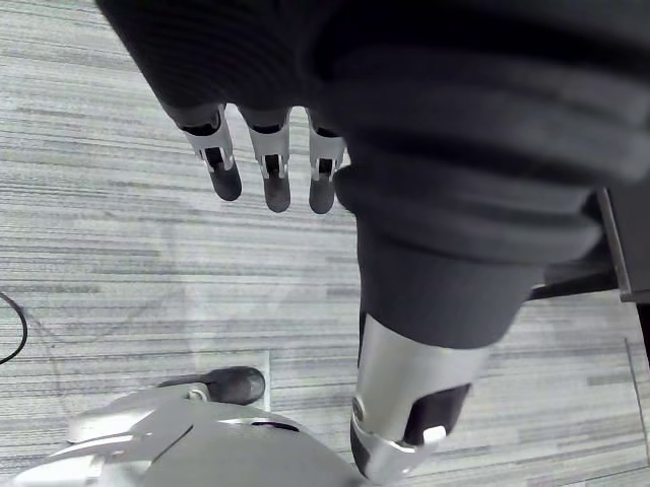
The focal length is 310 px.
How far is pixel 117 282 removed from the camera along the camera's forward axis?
544 mm

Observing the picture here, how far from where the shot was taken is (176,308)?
0.560 m

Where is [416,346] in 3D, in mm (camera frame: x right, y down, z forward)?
(17, 20, 64)

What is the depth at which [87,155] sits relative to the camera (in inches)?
22.71

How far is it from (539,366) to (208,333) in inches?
30.32

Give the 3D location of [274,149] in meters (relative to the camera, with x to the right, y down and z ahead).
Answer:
(-0.032, -0.054, 0.163)

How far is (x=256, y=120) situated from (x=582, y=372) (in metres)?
1.012

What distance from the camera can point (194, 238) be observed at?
1.958ft

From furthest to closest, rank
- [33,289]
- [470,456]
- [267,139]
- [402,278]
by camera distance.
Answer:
[470,456] > [33,289] > [267,139] > [402,278]

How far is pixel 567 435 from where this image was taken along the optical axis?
73.4 cm

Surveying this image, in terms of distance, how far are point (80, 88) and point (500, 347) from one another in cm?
105.8

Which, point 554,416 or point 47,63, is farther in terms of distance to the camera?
point 554,416

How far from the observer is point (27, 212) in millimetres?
529

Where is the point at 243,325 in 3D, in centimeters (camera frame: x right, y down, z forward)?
(-17.4, 13.9, 58.5)

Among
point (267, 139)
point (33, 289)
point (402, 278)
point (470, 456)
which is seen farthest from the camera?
point (470, 456)

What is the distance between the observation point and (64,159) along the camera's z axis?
1.850 feet

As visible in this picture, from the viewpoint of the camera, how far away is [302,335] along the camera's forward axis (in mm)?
613

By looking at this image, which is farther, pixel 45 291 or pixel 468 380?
pixel 45 291

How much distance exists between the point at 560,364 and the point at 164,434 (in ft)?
2.939

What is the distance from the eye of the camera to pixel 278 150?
165 millimetres

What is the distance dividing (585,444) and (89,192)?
122.4 centimetres

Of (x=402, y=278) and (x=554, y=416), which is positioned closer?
(x=402, y=278)

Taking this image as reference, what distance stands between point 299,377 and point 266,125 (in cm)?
54.5
